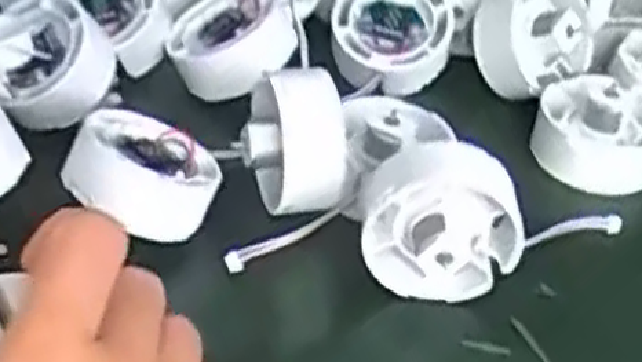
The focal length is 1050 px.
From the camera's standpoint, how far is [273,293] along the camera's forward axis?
382mm

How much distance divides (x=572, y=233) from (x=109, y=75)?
20.3 centimetres

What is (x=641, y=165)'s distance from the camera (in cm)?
45.1

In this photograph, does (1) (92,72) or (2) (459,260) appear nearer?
(2) (459,260)

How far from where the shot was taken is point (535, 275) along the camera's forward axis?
1.287 feet

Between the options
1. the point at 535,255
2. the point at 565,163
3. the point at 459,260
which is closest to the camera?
the point at 459,260

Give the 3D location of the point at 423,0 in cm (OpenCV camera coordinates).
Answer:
(4.7, -8.2, 48.2)

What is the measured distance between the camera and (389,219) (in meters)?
0.368

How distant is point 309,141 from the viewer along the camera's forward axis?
1.271 feet

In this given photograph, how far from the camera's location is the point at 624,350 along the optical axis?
375 millimetres

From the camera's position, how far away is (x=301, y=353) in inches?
14.61

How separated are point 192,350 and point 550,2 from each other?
0.258m

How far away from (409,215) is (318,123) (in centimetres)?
5.1

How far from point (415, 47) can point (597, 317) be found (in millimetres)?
157

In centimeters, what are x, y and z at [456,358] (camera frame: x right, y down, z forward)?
(4.7, 6.1, 36.3)

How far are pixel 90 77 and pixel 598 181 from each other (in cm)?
21.7

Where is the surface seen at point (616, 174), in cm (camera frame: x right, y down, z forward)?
(12.4, -0.3, 44.8)

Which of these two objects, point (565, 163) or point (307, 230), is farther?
point (565, 163)

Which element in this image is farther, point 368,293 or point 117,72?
point 117,72

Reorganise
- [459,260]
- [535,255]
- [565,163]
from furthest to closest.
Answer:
[565,163], [535,255], [459,260]

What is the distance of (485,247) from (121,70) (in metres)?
0.187

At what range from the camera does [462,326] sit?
1.223 ft

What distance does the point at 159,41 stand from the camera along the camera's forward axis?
47.6 cm
